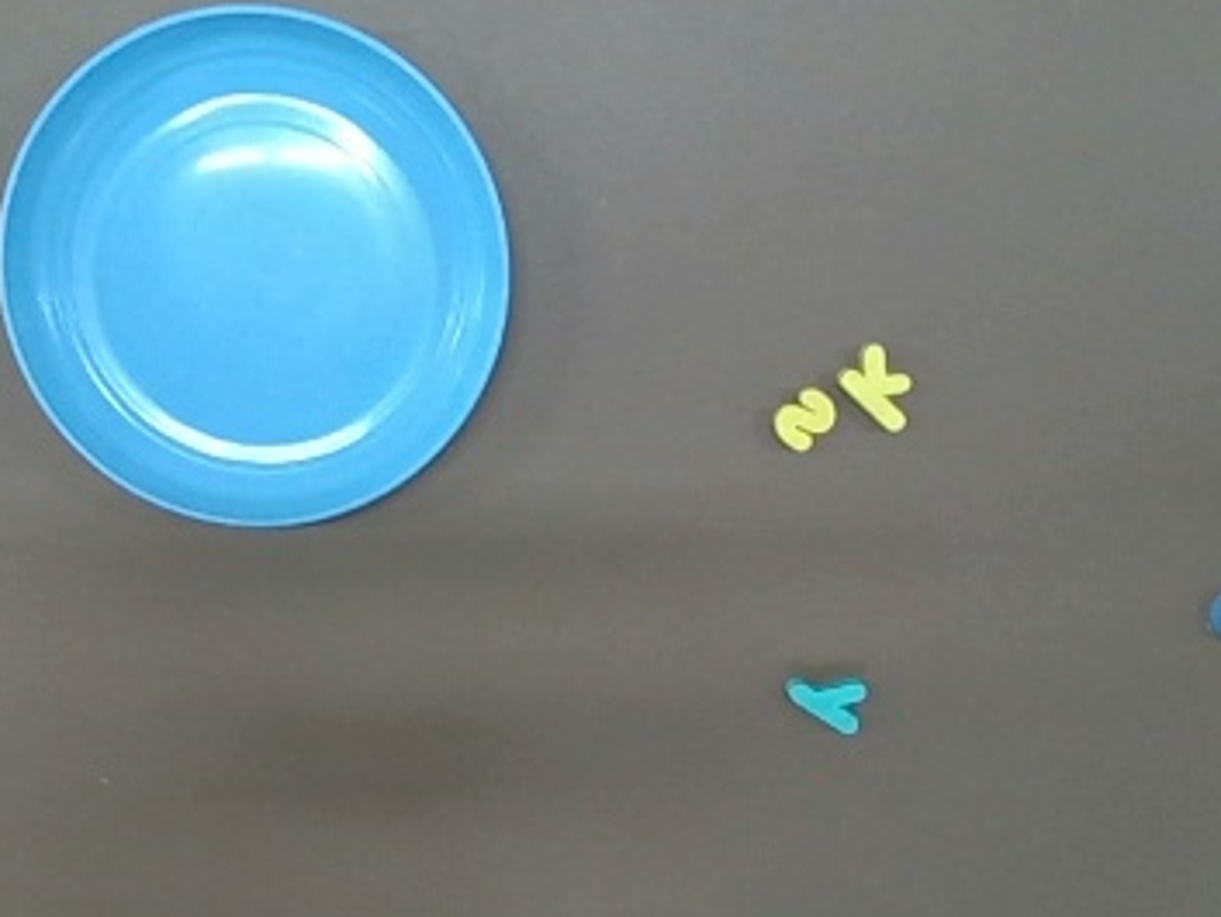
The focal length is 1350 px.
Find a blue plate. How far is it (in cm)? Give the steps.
Location: (254, 247)
Endpoints: (254, 8), (254, 524)
Size in pixels = 524 - 8 = 516 px
Real size ~ 19.6 cm
Distance = focal length * real size / size in pixels = 1350 * 19.6 / 516 = 51.3 cm
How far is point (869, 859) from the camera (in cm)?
59.1
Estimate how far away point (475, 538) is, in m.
0.562
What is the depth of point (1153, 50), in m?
0.516
